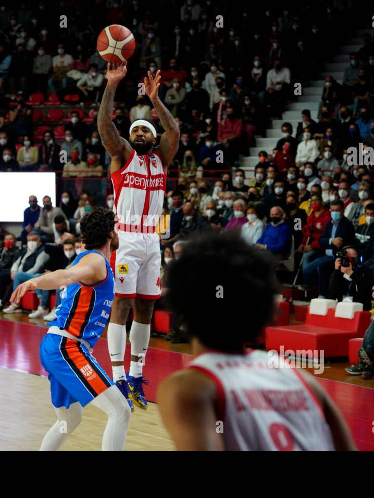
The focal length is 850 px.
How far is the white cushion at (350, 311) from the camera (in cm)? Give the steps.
Endpoints: (335, 307), (362, 310)
Real span ~ 31.4 cm
Apparent span = sqrt((362 - 335)**2 + (310 - 307)**2) = 27 px
Depth = focal length * real span / apparent span = 850 * 31.4 / 27 = 988.5 cm
